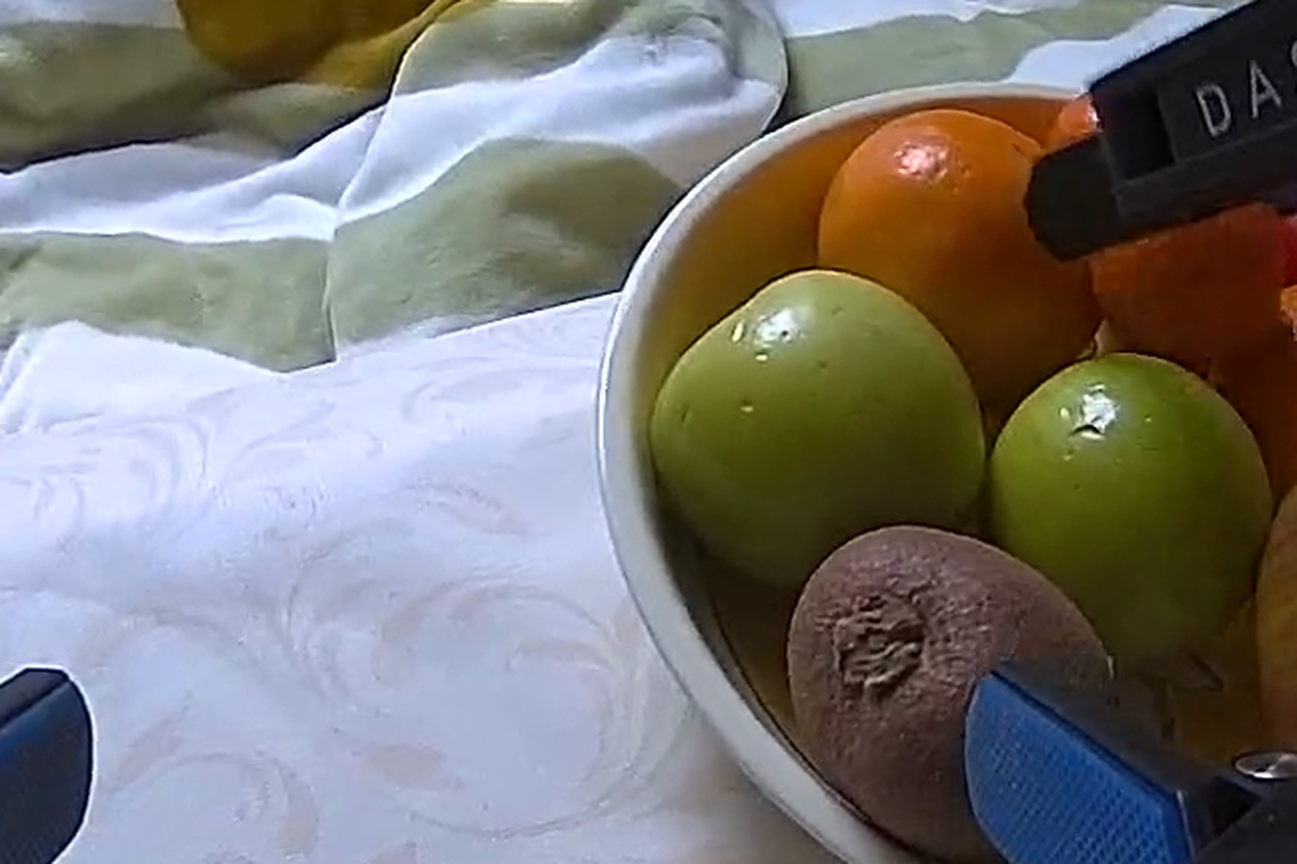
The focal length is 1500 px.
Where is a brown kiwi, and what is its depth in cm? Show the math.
Pixel: (911, 686)
Opposite edges: (872, 826), (999, 549)
Apparent span = sqrt((999 - 872)^2 + (826 - 549)^2) = 305 px
Physical span ≈ 4.3 cm
Depth = focal length * physical span / apparent span = 1500 * 4.3 / 305 = 21.1 cm
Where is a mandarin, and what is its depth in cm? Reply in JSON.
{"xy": [1191, 281], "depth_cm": 24.3}
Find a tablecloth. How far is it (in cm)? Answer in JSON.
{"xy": [329, 652], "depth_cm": 25.6}
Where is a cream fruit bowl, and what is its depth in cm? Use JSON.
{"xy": [664, 552], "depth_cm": 23.2}
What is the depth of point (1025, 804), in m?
0.128
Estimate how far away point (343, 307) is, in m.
0.515
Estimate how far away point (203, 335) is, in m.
0.535
